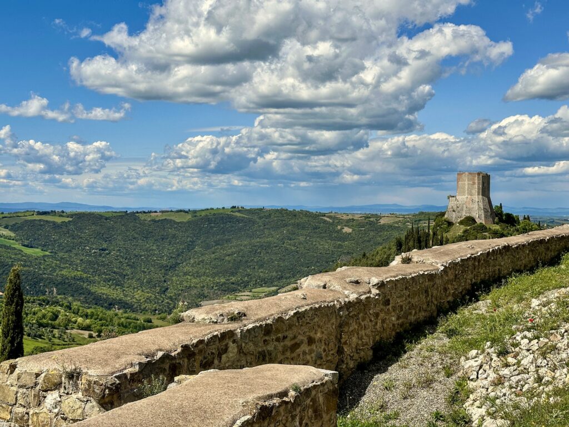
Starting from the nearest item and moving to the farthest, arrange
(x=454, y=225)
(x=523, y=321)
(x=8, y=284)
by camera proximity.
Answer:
(x=523, y=321) → (x=8, y=284) → (x=454, y=225)

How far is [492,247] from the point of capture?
15.5 m

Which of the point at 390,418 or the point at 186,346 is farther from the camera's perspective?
the point at 390,418

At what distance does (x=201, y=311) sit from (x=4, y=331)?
20775mm

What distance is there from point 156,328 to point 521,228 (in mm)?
43927

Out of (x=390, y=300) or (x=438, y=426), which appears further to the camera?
(x=390, y=300)

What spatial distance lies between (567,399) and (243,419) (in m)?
5.00

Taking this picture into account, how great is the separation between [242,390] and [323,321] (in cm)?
466

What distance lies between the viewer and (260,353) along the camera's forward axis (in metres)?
8.08

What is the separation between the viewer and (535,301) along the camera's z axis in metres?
11.1

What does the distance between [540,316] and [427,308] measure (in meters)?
3.22

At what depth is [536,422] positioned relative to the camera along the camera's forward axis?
664 cm

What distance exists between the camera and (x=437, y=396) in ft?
28.3

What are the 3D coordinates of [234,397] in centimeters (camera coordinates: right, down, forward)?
(-48, 177, 476)

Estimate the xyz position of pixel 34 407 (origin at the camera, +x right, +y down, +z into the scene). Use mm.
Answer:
(-2887, 2233, 5703)

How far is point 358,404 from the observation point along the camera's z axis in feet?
29.6

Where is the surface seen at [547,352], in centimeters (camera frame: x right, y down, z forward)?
(442, 233, 833)

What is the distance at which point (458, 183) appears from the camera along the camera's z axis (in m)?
68.7

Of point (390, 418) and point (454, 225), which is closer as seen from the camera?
point (390, 418)

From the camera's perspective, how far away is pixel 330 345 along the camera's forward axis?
9664mm

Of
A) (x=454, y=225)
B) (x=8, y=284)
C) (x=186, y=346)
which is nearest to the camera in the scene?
(x=186, y=346)

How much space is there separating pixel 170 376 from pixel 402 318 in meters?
6.90

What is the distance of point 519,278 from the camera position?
15.2m
